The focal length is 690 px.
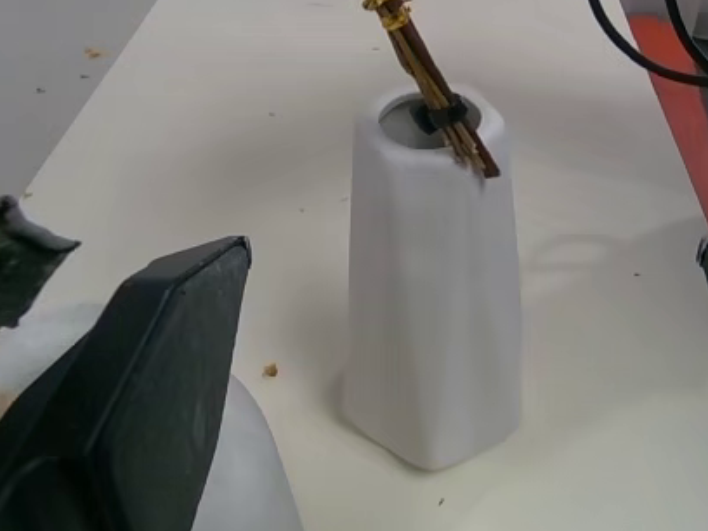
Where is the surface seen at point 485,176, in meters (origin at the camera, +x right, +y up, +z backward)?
(0.038, 0.026, -0.192)

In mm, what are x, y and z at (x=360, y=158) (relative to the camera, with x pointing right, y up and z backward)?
(2, 31, -200)

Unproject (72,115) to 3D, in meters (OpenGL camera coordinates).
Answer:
(-0.194, 0.104, -0.479)

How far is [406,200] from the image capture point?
0.638 feet

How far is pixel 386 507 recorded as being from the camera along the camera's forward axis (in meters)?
0.266

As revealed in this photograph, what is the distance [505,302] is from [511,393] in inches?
1.84

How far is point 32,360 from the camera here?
0.527 ft

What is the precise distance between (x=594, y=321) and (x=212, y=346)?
25.8cm

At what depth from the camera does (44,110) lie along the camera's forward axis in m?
0.487

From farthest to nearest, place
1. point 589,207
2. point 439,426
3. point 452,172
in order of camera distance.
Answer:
point 589,207
point 439,426
point 452,172

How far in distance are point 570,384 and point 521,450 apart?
1.50 inches

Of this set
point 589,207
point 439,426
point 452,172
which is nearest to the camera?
point 452,172

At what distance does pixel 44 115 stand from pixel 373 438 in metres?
0.350

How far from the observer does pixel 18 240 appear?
75mm

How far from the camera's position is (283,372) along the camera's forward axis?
1.013ft

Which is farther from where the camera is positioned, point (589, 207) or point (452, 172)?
point (589, 207)

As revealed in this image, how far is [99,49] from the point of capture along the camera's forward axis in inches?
21.54

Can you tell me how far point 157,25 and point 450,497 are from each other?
1.532ft

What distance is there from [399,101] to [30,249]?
5.73 inches

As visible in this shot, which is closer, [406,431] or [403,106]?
[403,106]

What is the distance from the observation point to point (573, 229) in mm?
357

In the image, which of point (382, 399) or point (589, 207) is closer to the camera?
point (382, 399)

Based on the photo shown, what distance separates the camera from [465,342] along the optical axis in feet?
0.751
